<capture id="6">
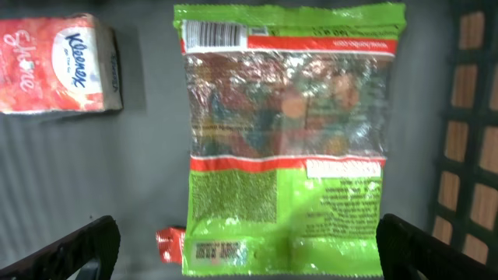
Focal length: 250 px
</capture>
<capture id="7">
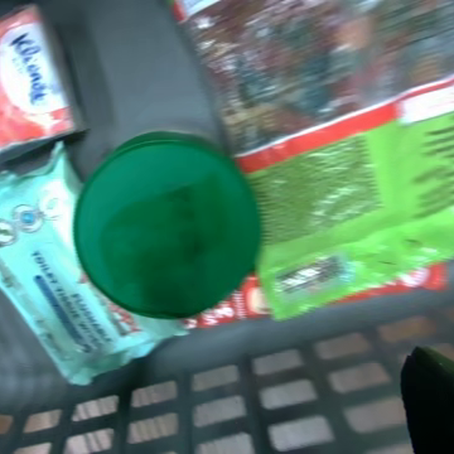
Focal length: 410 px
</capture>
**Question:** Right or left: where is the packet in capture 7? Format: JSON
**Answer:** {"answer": "left"}

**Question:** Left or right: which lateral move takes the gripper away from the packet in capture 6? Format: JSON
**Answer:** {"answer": "right"}

